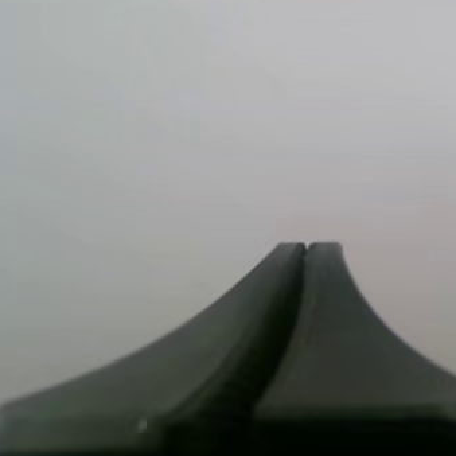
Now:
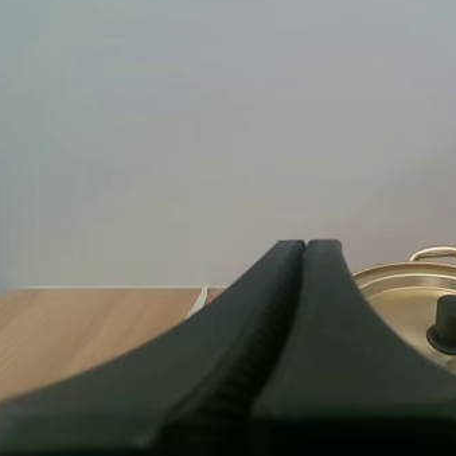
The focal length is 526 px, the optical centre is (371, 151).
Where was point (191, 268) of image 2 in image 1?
out of view
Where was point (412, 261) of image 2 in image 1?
out of view
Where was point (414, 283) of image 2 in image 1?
out of view
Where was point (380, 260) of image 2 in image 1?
out of view
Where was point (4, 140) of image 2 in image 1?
out of view
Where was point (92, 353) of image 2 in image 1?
out of view
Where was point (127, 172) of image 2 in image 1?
out of view
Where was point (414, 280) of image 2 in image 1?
out of view
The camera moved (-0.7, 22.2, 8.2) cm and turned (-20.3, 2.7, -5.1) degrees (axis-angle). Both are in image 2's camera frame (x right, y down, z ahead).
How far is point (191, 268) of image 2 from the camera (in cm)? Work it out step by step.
In image 1: out of view, so can't triangulate
Depth by eye ≈ 50.9 cm
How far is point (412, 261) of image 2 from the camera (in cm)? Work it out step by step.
In image 1: out of view, so can't triangulate
Depth by eye ≈ 37.9 cm
